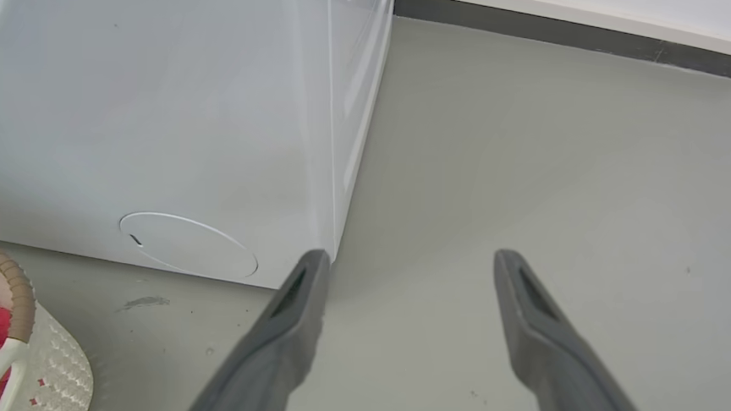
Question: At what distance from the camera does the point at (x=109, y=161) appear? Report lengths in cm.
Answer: Its depth is about 29 centimetres.

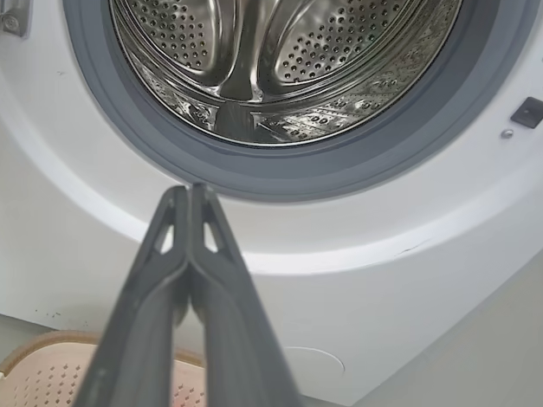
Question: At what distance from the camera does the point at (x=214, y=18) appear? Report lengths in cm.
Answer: Its depth is about 68 centimetres.

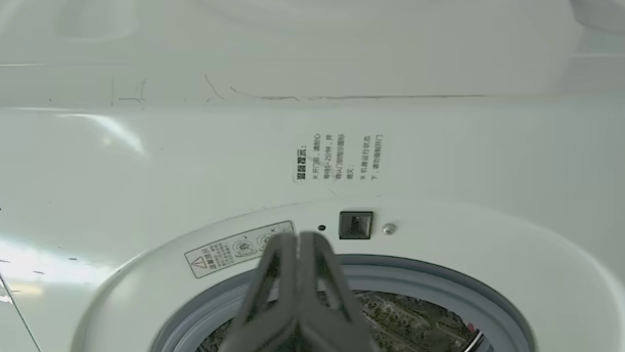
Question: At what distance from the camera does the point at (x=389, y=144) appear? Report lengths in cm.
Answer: Its depth is about 28 centimetres.

